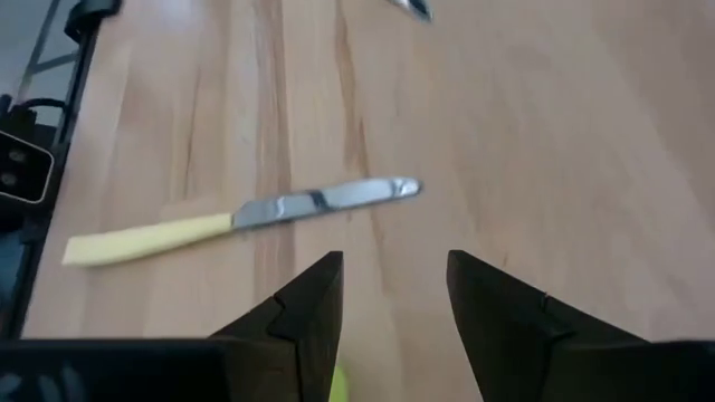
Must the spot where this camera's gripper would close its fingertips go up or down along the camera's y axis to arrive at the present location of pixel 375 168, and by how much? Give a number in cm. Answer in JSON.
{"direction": "up", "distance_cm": 3.8}

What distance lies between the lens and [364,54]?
9.35 inches

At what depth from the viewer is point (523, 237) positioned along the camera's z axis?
16.7 centimetres

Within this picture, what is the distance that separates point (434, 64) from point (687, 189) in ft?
0.459

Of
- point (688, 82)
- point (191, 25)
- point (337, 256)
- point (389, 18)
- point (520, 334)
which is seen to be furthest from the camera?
point (191, 25)

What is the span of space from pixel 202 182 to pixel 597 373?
232mm

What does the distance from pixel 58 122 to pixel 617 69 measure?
15.96 inches

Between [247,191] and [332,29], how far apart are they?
0.130 metres

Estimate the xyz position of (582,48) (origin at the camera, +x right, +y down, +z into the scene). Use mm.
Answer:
(121, -84, 196)

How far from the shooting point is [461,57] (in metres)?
0.215

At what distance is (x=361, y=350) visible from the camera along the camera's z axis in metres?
0.168

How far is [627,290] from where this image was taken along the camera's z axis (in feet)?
0.486

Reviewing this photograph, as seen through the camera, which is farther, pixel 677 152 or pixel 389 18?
pixel 389 18

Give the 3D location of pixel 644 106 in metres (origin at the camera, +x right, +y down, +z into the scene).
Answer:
(0.138, -0.047, 0.175)

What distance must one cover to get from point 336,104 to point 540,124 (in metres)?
0.117

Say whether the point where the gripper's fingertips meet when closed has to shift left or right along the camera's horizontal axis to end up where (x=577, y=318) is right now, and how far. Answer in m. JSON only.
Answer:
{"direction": "right", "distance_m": 0.028}

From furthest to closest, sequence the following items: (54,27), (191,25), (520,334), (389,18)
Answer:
(54,27) > (191,25) > (389,18) > (520,334)

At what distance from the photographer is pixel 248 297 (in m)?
0.194

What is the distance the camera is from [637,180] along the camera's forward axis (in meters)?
0.163

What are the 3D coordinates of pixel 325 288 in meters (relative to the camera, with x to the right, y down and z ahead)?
(-0.007, 0.018, 0.079)

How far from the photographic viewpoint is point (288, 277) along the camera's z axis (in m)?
0.192

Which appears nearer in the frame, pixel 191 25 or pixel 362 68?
pixel 362 68

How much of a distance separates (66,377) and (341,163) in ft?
0.590

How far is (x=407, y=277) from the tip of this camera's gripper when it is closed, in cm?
6.9

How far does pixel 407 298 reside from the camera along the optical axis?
6.74 inches

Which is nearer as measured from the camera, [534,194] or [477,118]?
[534,194]

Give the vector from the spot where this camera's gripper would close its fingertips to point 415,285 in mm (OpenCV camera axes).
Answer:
(16, 20, 63)
